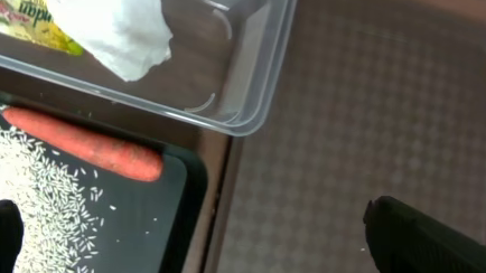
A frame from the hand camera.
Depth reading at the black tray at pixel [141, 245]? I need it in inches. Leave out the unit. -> 12.1
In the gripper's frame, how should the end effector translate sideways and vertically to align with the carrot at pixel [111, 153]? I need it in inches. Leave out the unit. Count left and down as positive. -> [2.6, 4.0]
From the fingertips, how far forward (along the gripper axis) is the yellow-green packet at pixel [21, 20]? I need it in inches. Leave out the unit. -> 8.6
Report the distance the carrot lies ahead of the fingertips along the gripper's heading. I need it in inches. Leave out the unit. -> 6.5
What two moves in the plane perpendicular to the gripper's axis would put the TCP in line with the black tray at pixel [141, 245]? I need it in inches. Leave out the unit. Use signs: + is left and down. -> [1.8, 7.2]
